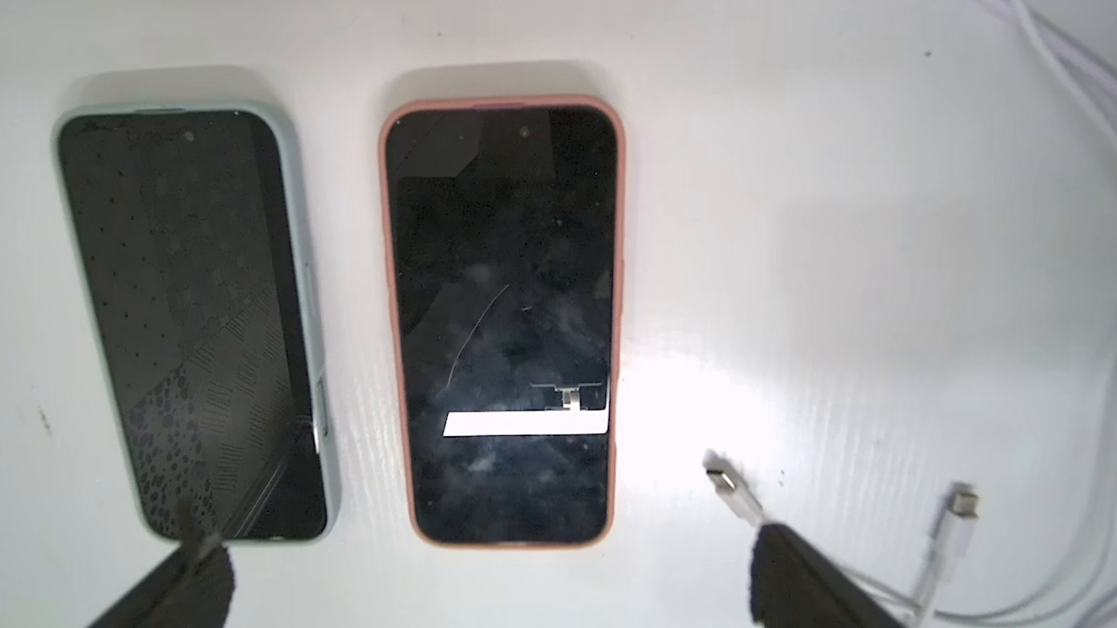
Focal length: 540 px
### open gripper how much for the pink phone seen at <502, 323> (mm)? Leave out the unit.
71

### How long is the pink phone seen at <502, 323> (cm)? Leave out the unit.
14.4

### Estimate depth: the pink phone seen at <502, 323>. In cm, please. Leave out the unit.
17.1

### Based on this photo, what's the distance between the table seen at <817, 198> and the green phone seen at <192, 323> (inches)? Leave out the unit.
7.8

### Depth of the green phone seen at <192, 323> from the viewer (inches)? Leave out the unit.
7.0

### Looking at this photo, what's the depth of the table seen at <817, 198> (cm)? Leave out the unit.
15.5

